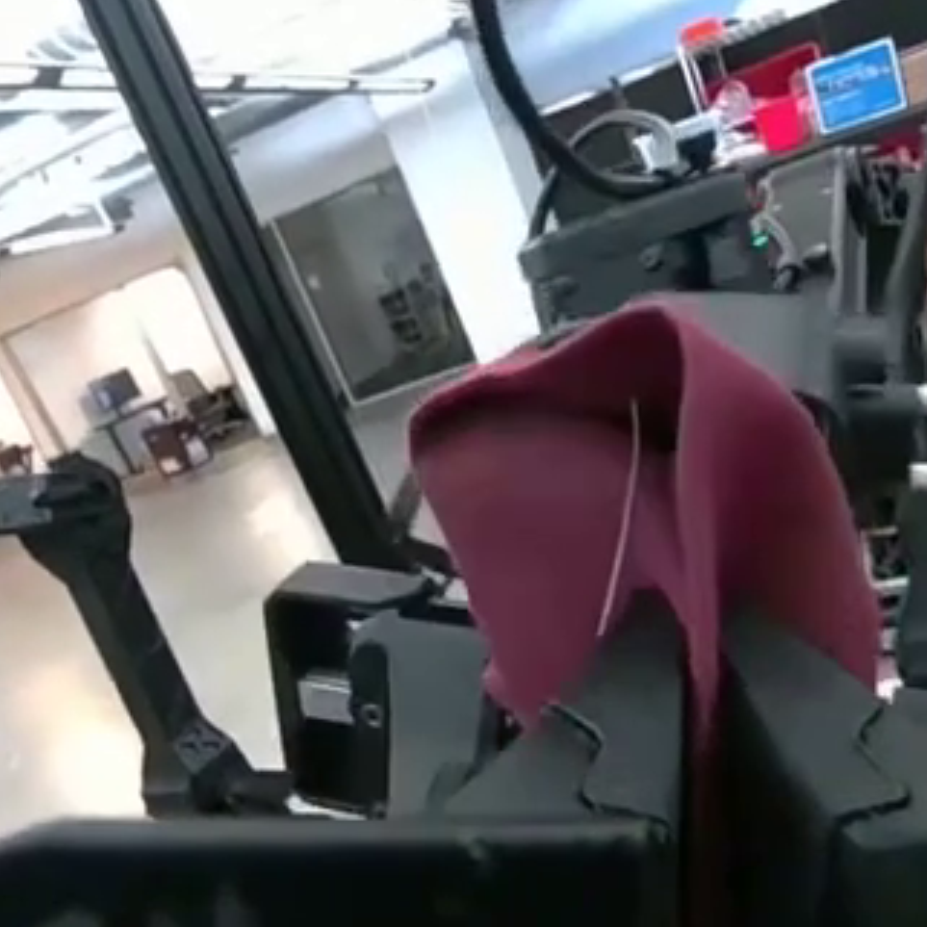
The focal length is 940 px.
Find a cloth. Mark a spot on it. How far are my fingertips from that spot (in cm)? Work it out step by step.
Where the fingertips would meet: pixel (676, 625), depth ≈ 10.9 cm
Cloth: pixel (703, 518), depth ≈ 9.2 cm
Forward = object depth - fingertip depth = 9.2 - 10.9 = -1.7 cm
Right of the fingertips ≈ 0.1 cm
Down from the fingertips ≈ -1.3 cm
Total distance = √(forward² + right² + down²) = √((-1.7)² + 0.1² + (-1.3)²) = 2.1 cm
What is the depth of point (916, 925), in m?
0.047
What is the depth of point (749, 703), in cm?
7.7
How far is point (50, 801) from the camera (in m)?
3.147
